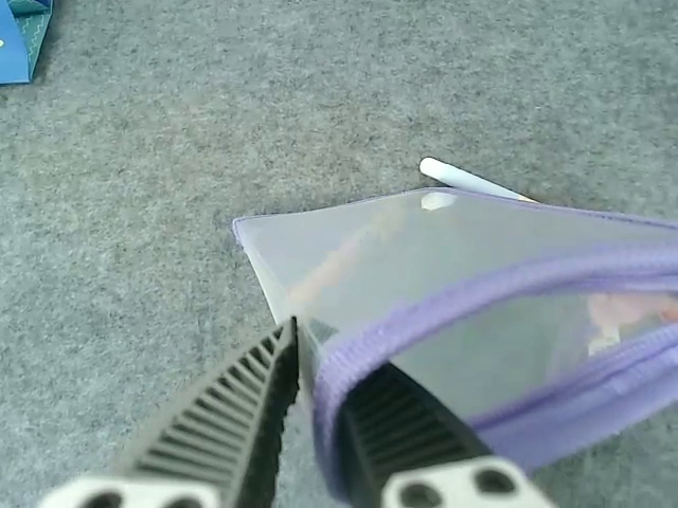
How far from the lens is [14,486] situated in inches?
10.74

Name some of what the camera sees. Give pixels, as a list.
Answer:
- pouch (446, 266)

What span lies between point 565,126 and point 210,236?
246mm

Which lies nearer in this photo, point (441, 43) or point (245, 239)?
point (245, 239)

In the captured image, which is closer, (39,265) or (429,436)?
(429,436)

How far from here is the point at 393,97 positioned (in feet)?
1.101

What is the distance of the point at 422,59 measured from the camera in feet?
1.128

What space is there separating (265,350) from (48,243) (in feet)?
0.889

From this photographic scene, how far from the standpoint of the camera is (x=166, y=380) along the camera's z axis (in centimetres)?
28.6

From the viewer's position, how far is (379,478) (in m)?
0.078

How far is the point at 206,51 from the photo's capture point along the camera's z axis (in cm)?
35.9

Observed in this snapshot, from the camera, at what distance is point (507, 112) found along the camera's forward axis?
1.068 ft

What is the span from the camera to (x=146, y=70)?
14.08 inches

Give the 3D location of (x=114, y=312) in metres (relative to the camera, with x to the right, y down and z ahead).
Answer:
(-0.139, 0.037, 0.301)

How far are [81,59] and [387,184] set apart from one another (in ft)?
0.836

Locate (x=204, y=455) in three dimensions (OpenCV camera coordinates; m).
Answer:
(-0.022, 0.034, 0.082)

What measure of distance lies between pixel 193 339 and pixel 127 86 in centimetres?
19.8

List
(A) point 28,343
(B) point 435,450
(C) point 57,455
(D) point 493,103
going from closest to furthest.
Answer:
(B) point 435,450, (C) point 57,455, (A) point 28,343, (D) point 493,103
